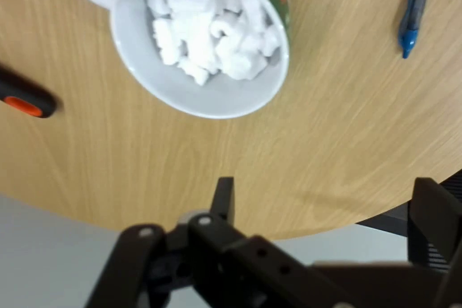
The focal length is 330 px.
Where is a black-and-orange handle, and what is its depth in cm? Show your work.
Pixel: (11, 89)
Edge pixels: (3, 101), (17, 75)
Apparent size = sqrt((17 - 3)^2 + (101 - 75)^2) = 30 px
Real size ≈ 3.2 cm
Depth = focal length * real size / apparent size = 330 * 3.2 / 30 = 35.2 cm
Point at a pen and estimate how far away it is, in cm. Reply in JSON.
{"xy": [412, 26], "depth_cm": 26.9}
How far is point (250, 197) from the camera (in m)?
0.495
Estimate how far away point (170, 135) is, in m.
0.423
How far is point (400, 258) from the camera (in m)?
1.533
